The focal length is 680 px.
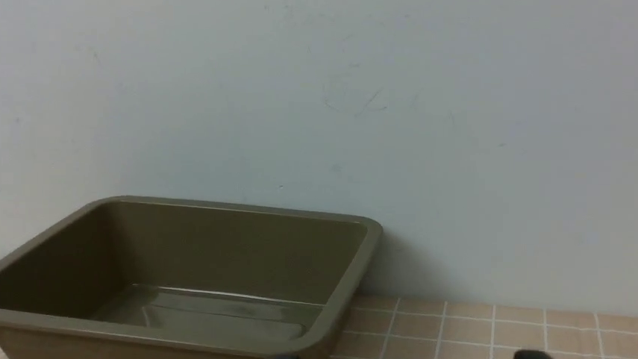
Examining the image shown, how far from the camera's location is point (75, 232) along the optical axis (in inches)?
26.52

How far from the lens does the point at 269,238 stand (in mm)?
671

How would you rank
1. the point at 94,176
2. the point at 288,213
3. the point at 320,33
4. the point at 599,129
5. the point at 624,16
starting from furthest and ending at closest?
1. the point at 94,176
2. the point at 288,213
3. the point at 320,33
4. the point at 599,129
5. the point at 624,16

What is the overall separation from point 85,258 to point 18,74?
7.61 inches

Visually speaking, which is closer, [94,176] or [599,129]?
[599,129]

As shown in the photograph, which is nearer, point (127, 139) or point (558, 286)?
point (558, 286)

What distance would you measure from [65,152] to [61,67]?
89 mm

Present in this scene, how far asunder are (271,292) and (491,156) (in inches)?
10.09

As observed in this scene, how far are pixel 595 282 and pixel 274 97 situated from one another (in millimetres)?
352

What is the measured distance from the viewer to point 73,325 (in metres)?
0.500

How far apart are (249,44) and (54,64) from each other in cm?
20.2

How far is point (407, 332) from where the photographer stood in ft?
2.039

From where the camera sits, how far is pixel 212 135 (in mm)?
677

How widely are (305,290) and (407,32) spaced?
0.874 feet

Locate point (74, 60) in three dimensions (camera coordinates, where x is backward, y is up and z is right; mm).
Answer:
(-685, 113, -232)

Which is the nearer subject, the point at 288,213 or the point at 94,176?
the point at 288,213

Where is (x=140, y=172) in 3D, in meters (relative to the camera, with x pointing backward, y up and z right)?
(-0.714, 0.006, -0.180)

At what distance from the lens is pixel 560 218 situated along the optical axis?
60.9 cm

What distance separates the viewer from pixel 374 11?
0.590 meters

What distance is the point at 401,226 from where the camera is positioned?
656 millimetres

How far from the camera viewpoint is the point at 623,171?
0.577m

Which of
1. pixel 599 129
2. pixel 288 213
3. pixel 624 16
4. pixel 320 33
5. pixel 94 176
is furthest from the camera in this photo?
pixel 94 176

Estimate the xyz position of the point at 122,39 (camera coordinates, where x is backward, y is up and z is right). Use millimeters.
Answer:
(-663, 129, -181)
